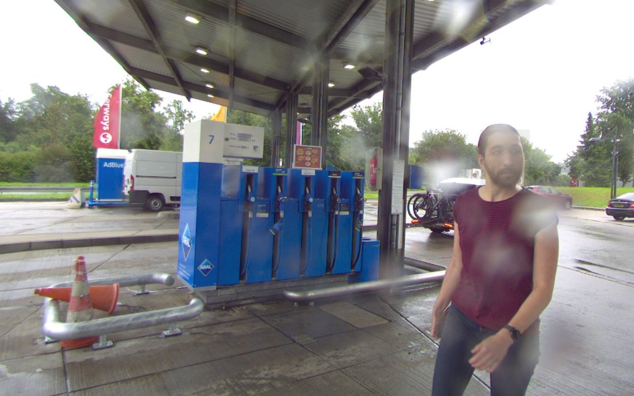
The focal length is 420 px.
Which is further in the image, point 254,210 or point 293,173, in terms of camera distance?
point 293,173

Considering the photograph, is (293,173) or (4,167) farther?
(4,167)

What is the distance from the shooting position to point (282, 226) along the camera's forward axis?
5.19m

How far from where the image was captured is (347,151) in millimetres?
59112

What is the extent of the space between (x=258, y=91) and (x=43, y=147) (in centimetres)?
2732

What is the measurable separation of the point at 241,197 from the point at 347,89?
50.3 ft

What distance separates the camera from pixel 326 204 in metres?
5.46

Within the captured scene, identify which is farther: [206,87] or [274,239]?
[206,87]

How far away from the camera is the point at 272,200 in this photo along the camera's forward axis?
17.0 ft

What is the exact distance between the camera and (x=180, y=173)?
508cm

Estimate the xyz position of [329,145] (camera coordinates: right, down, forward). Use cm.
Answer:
(180, -699, 5830)

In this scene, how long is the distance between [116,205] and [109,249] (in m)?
11.9

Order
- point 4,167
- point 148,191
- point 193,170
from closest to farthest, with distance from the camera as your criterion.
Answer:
point 193,170
point 148,191
point 4,167

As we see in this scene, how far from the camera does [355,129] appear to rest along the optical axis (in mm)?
64635

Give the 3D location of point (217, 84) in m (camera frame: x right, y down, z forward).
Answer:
(-5.04, -5.50, 21.17)

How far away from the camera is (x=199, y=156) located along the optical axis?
457 centimetres

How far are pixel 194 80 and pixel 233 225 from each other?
57.8ft

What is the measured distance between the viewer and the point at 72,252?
7.65 metres

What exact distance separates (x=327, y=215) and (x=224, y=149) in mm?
1623

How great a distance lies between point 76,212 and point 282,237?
12884mm

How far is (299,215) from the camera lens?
5.42 m

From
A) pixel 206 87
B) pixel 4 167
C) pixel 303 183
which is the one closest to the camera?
pixel 303 183

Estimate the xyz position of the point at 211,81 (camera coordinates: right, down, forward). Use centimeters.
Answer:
(-507, -542, 2022)
